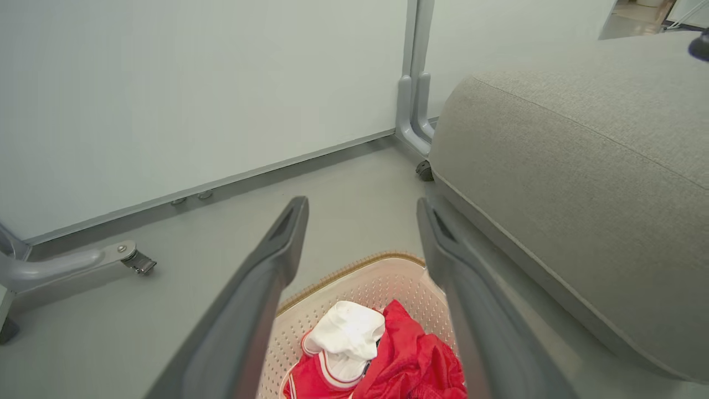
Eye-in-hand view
Question: Find the distance between the wall panel at (193, 82) and the camera.
Answer: 51.9 cm

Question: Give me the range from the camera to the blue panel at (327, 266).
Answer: no blue panel visible

